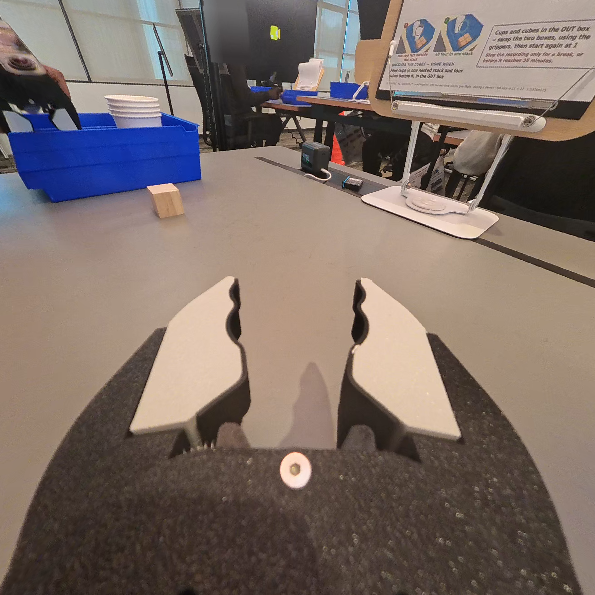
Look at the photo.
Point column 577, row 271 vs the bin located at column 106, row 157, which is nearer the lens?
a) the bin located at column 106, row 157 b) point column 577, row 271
b
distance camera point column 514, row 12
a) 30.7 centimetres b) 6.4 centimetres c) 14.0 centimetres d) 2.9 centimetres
a
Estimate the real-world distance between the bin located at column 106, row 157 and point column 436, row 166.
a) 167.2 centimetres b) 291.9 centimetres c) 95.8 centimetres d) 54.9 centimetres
a
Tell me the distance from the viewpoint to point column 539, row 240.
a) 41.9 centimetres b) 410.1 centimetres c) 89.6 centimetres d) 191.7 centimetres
a
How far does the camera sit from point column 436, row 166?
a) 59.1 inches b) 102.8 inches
a
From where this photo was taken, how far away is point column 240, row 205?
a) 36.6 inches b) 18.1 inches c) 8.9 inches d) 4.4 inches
b
